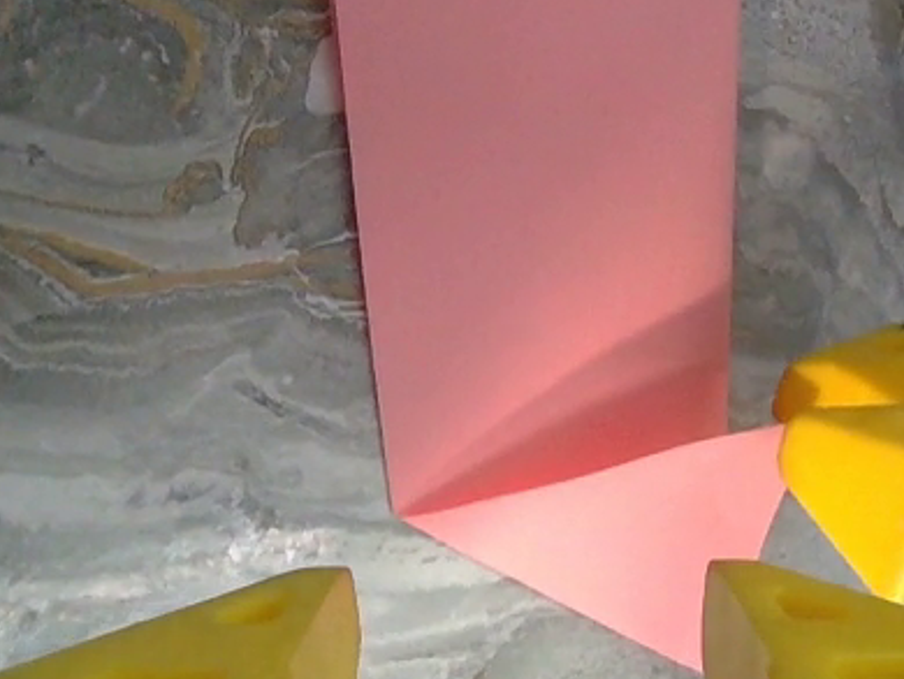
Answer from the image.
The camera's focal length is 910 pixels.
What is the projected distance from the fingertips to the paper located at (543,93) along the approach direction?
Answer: Around 10.1 centimeters
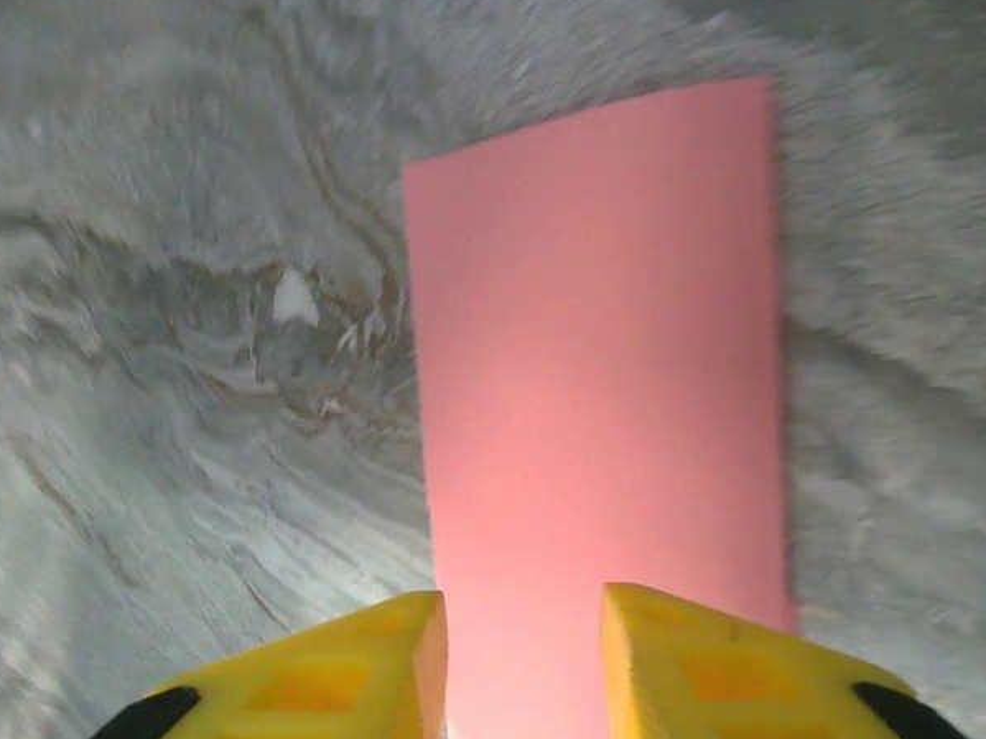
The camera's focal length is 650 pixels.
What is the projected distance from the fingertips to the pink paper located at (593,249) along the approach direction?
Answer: Around 8.2 centimeters
